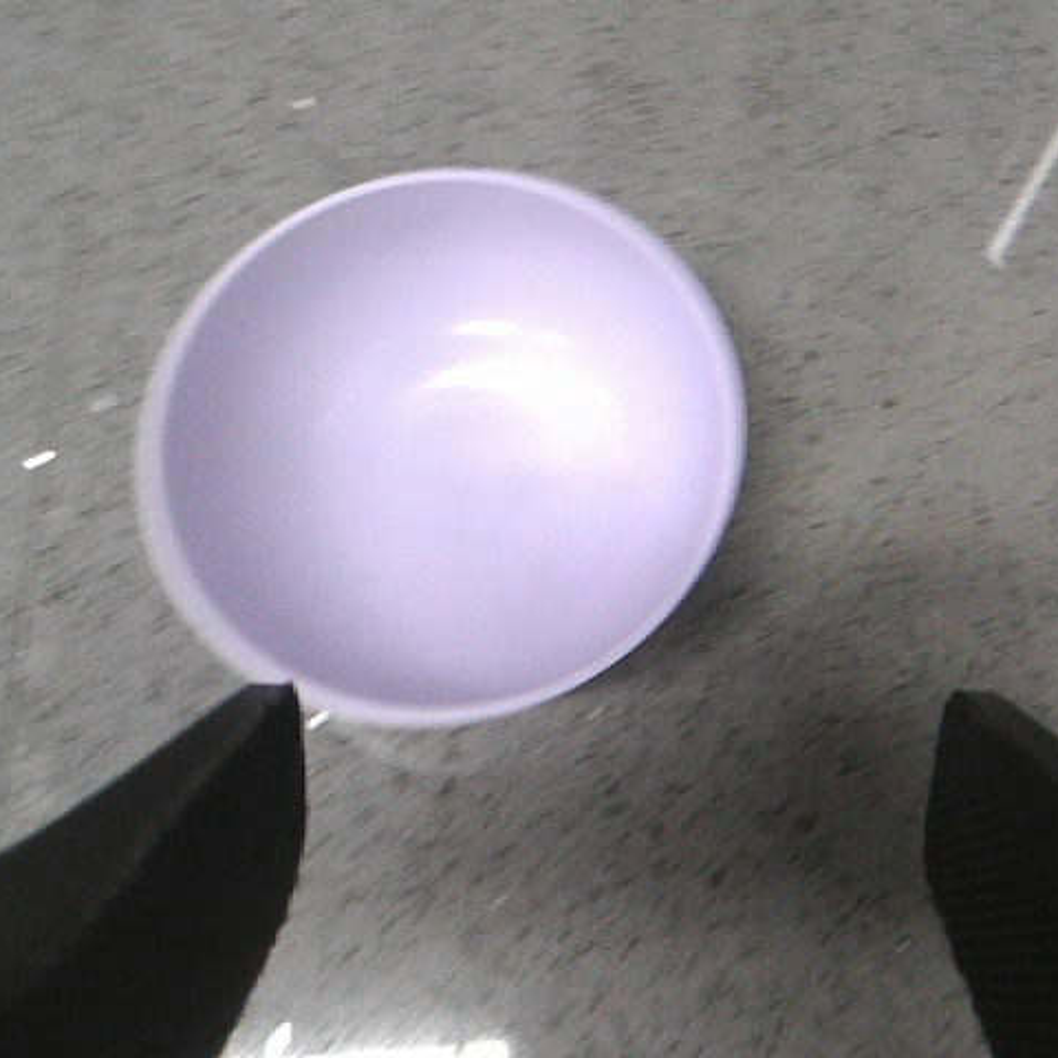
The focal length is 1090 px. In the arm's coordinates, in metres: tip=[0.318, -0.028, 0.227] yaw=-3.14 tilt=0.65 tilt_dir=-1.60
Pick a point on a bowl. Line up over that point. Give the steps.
Bowl: pixel (441, 441)
Spot straight below the gripper: (595, 789)
Gap right in the image: about -0.044 m
Gap up in the image: about 0.090 m
Image right, in the arm's axes = (cos(yaw), sin(yaw)) = (cos(-3.14), sin(-3.14)) = (-1.000, -0.002)
Image up, in the arm's axes = (-sin(yaw), cos(yaw)) = (0.002, -1.000)
Move = gap right * image right + gap up * image up = -0.044 * (-1.000, -0.002) + 0.090 * (0.002, -1.000) = (0.044, -0.090) m
Goal = tip + move = (0.318, -0.028) + (0.044, -0.090) = (0.362, -0.118) m
Length of the move = sqrt(0.044^2 + (-0.090)^2) = 0.100 m
Already lined up (within 0.02 m)? 0.100 >= 0.02, so no
